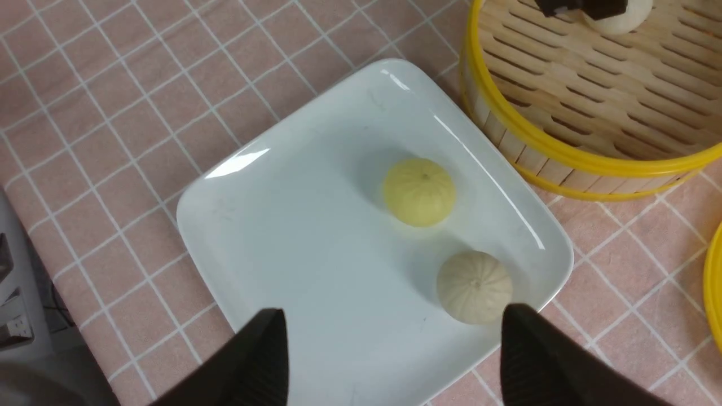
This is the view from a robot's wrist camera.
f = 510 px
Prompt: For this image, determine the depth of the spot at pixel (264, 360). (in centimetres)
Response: Approximately 9.7 cm

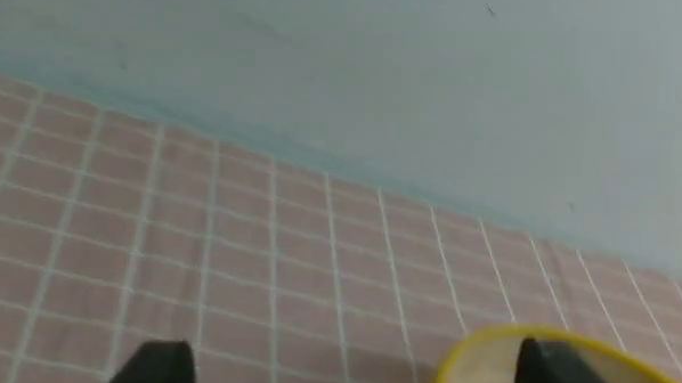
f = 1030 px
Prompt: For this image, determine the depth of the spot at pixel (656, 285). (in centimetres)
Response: Approximately 91.5 cm

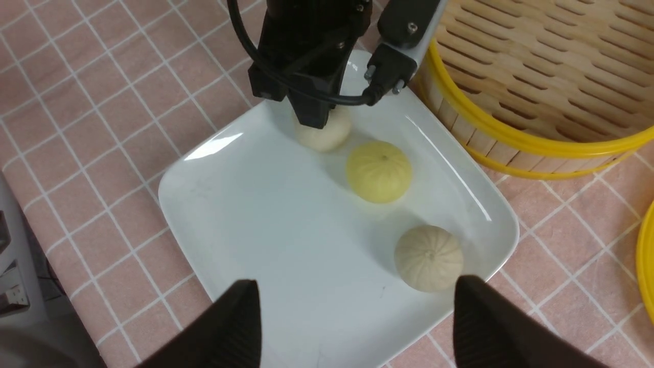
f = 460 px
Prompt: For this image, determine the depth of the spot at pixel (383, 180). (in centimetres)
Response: Approximately 38.3 cm

